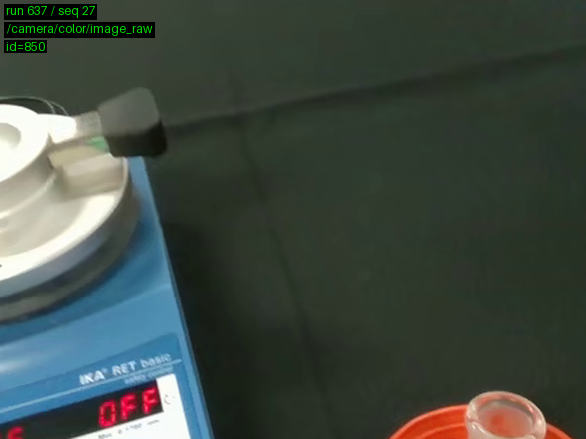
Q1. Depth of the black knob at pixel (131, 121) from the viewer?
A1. 374 mm.

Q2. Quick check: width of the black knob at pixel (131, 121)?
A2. 30 mm.

